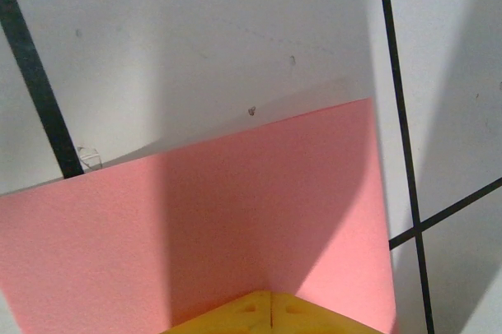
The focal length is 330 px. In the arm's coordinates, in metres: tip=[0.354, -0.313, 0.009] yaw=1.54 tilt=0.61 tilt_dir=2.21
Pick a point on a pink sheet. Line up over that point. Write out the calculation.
Pink sheet: at (116, 253)
Spot straight below the gripper: (266, 307)
Gap right in the image ≈ -0.039 m
Gap up in the image ≈ 0.021 m
Image right, in the arm's axes = (cos(yaw), sin(yaw)) = (cos(1.54), sin(1.54)) = (0.031, 1.000)
Image up, in the arm's axes = (-sin(yaw), cos(yaw)) = (-1.000, 0.031)
Move = gap right * image right + gap up * image up = -0.039 * (0.031, 1.000) + 0.021 * (-1.000, 0.031) = (-0.022, -0.038) m
Target = tip + move = (0.354, -0.313) + (-0.022, -0.038) = (0.332, -0.351) m
Distance to move = sqrt((-0.022)^2 + (-0.038)^2) = 0.044 m
Lined up before moving (within 0.02 m)? 0.044 >= 0.02, so no
